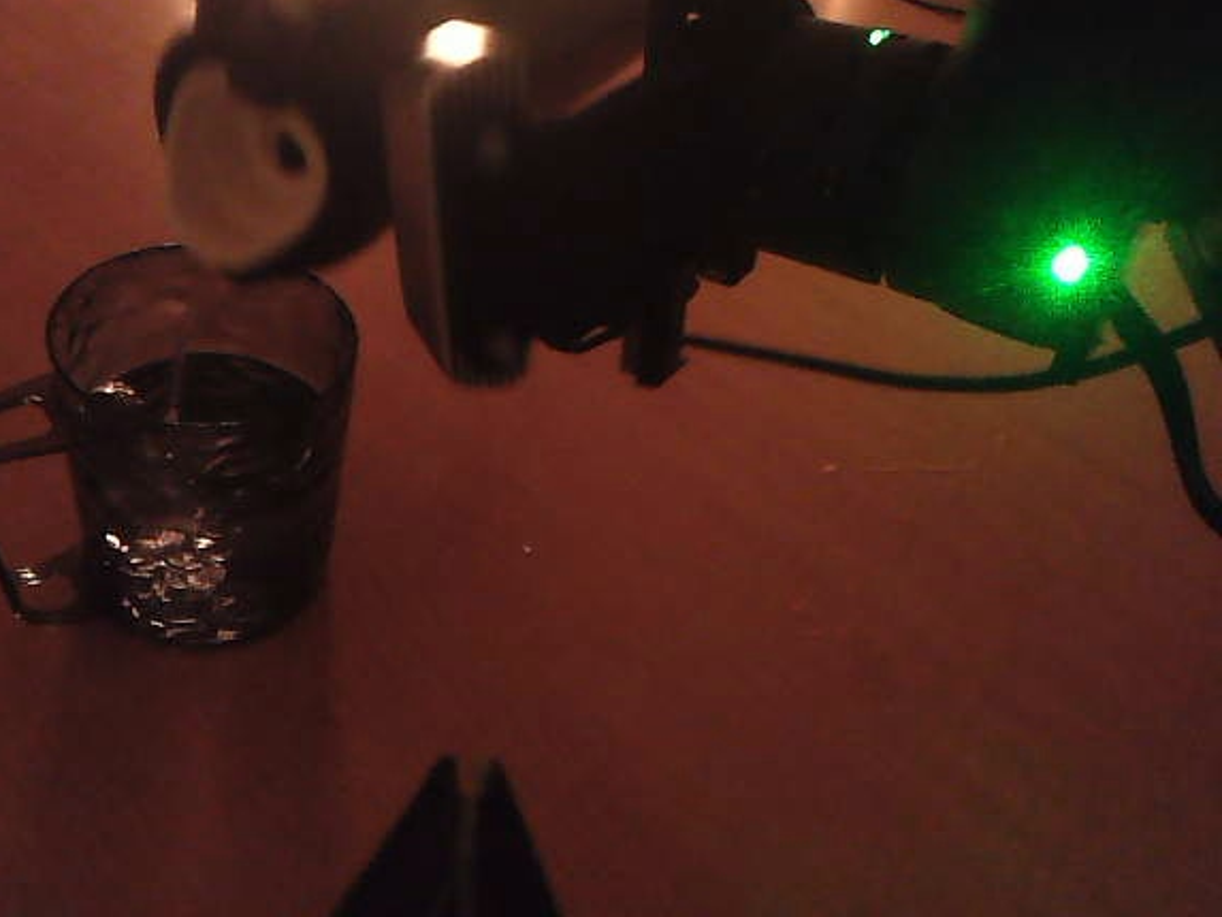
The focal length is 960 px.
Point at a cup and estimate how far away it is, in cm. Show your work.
Position in the image: (190, 395)
Edge pixels: (112, 614), (165, 246)
Span in pixels = √((165 − 112)² + (614 − 246)²) = 372 px
Physical span ≈ 10.6 cm
Distance from the camera = focal length × physical span / span in pixels = 960 × 10.6 / 372 = 27.4 cm
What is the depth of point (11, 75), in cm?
48.3
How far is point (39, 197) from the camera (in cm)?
42.1
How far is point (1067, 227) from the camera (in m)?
0.204
